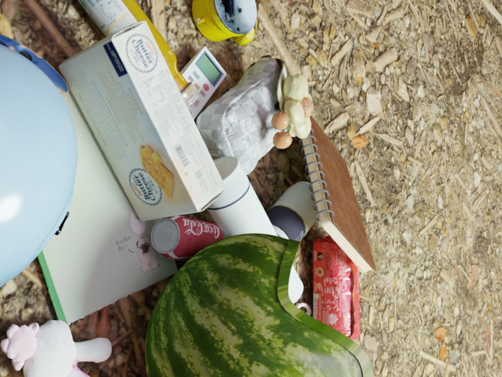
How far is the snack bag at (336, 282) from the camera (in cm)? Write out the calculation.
Edges: (316, 239), (357, 339)
Real span ~ 16.9 cm
Span in pixels = sqrt((357 - 316)**2 + (339 - 239)**2) = 108 px
Focal length ~ 600 px
Depth = focal length * real span / span in pixels = 600 * 16.9 / 108 = 93.9 cm
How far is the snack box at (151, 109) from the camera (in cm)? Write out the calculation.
Edges: (100, 40), (187, 214)
Real span ~ 22.1 cm
Span in pixels = sqrt((187 - 100)**2 + (214 - 40)**2) = 195 px
Depth = focal length * real span / span in pixels = 600 * 22.1 / 195 = 68.0 cm
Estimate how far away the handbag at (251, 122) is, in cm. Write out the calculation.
Edges: (217, 158), (303, 77)
Real span ~ 16.1 cm
Span in pixels = sqrt((303 - 217)**2 + (158 - 77)**2) = 118 px
Depth = focal length * real span / span in pixels = 600 * 16.1 / 118 = 81.9 cm
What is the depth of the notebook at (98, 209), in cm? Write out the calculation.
Edges: (61, 94), (170, 275)
Real span ~ 24.5 cm
Span in pixels = sqrt((170 - 61)**2 + (275 - 94)**2) = 211 px
Depth = focal length * real span / span in pixels = 600 * 24.5 / 211 = 69.7 cm
